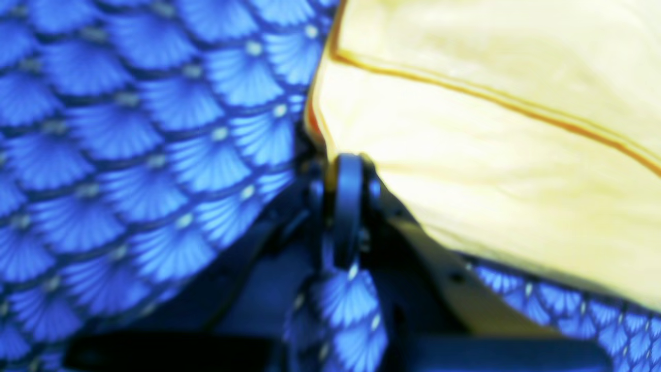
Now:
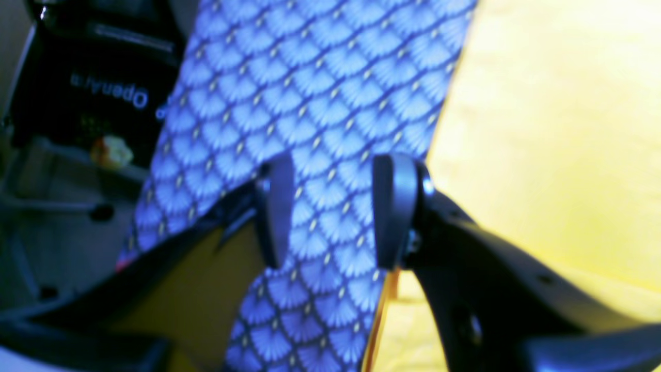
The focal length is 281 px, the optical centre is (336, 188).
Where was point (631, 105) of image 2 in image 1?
[503, 194]
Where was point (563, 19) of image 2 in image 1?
[433, 62]
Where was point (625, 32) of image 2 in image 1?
[504, 95]
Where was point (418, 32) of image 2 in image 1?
[217, 38]
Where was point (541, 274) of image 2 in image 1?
on the gripper
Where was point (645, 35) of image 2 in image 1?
[525, 103]
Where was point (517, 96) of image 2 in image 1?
hidden
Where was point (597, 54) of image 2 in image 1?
[470, 120]
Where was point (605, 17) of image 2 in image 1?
[484, 70]
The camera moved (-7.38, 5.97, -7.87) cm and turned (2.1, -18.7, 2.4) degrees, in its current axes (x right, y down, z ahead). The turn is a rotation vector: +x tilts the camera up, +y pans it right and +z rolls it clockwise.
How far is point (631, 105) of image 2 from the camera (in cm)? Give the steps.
Same point in image 1: (503, 194)
Lens distortion: too large to triangulate
Depth ≈ 18.6 cm
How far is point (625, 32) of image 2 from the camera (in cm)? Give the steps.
Same point in image 1: (504, 95)
Lens distortion: too large to triangulate
Depth ≈ 18.7 cm
